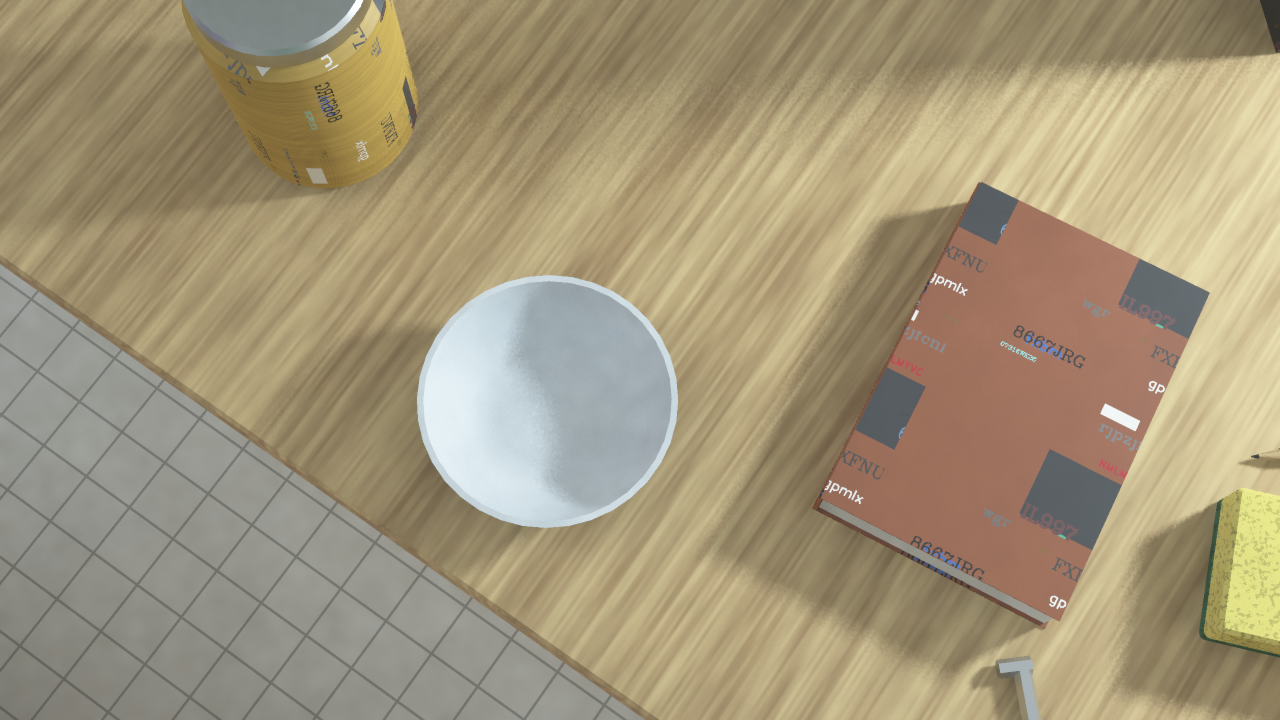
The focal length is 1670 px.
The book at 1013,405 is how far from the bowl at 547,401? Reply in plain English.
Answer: Estimated: 0.221 m.
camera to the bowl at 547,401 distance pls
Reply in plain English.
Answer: Close to 0.808 m.
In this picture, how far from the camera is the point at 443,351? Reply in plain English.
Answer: The point at 443,351 sits about 0.790 m away.
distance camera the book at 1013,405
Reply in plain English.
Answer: About 0.785 m from the camera.
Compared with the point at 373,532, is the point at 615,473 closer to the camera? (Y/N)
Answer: Y.
